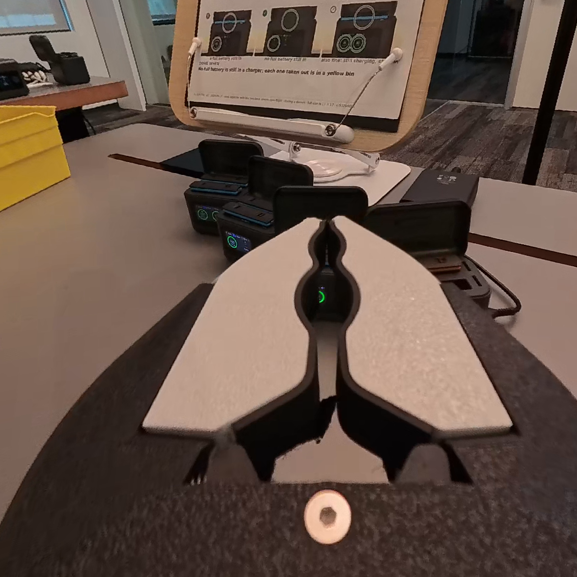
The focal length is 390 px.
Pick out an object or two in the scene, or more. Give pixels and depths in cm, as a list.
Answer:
- grey table [18,310]: 36.1 cm
- black open-lid chargers [236,225]: 34.6 cm

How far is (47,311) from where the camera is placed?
0.35 metres

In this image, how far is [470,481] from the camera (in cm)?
5.8

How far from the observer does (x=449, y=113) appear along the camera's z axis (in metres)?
3.19

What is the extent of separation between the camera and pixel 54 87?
79.1cm

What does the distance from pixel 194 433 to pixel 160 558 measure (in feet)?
0.06

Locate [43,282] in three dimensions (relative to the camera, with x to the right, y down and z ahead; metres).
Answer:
(-0.226, -0.011, 0.392)

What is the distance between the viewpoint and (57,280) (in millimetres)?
392

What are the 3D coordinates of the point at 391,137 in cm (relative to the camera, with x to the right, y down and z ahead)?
(9.9, -14.4, 34.1)

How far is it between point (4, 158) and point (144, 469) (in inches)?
23.51

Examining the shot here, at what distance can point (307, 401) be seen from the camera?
74 millimetres

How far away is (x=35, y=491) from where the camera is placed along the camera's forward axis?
0.06 m

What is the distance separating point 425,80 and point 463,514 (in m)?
0.36

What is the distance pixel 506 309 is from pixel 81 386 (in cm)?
30.6

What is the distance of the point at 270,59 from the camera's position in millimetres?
397
